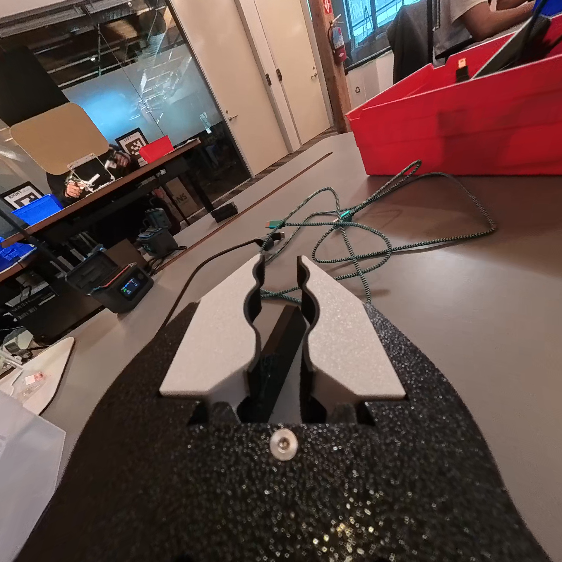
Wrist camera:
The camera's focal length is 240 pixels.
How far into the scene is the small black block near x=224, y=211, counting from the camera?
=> 0.552 meters.
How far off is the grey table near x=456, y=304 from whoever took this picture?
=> 0.176 meters.
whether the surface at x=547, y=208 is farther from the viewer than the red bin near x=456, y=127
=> No.
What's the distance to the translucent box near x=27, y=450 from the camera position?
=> 0.188 meters.
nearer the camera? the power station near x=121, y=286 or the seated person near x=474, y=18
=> The power station.
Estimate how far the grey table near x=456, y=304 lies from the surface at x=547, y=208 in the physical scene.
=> 0.136 meters.
